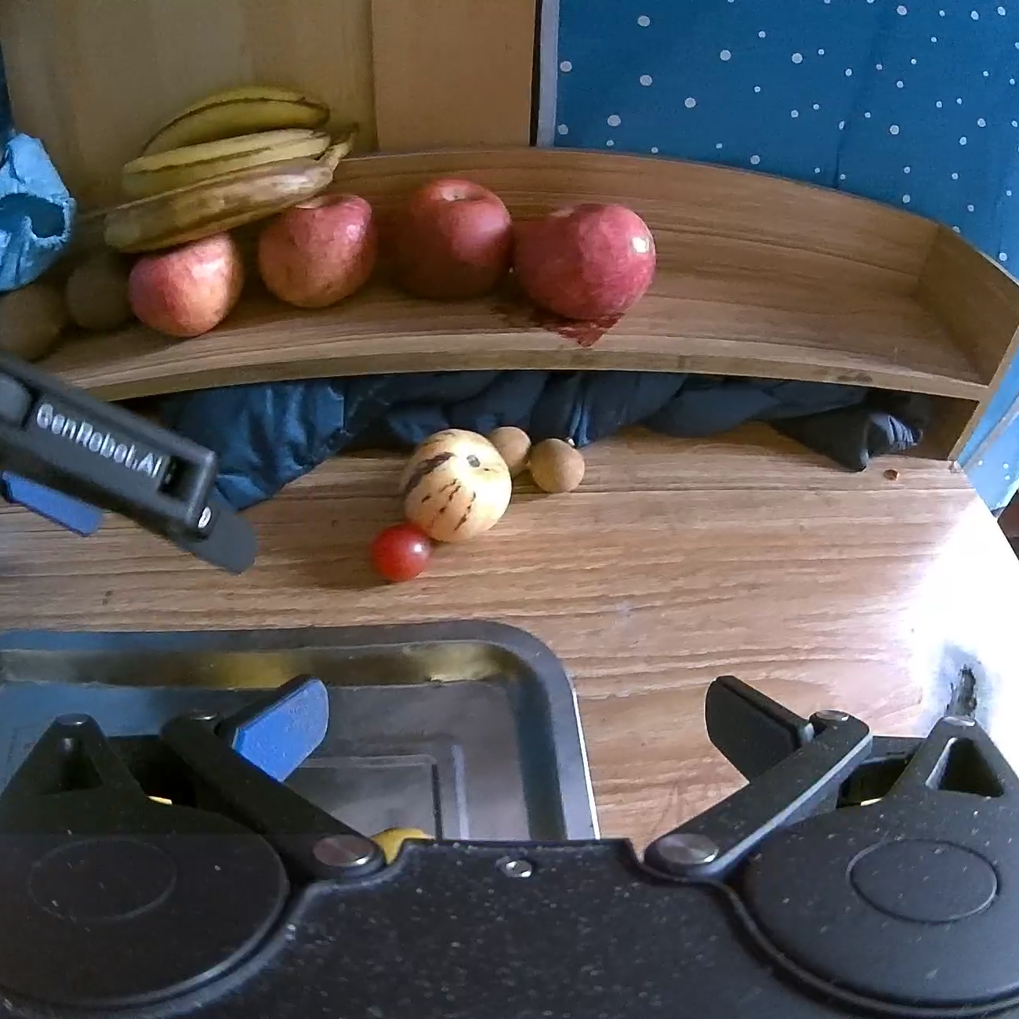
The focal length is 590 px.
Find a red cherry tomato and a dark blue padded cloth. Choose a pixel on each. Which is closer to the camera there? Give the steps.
Red cherry tomato: pixel (400, 553), depth ~ 24.9 cm
Dark blue padded cloth: pixel (259, 440), depth ~ 27.5 cm
Compare the depths: 24.9 < 27.5
Closer: red cherry tomato
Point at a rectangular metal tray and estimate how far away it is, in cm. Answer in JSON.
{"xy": [565, 706], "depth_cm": 21.2}
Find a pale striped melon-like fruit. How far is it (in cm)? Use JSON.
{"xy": [457, 487], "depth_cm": 24.4}
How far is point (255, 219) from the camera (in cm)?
23.7
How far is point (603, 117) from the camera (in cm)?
26.8
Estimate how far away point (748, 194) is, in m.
0.29
